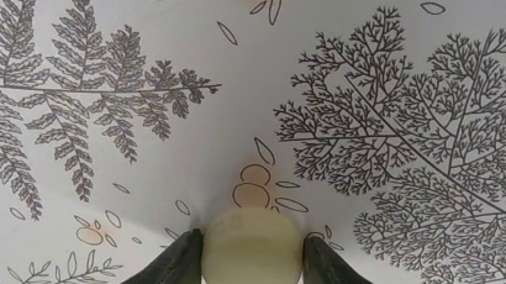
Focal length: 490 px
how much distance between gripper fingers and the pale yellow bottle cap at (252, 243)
0.4 in in a straight line.
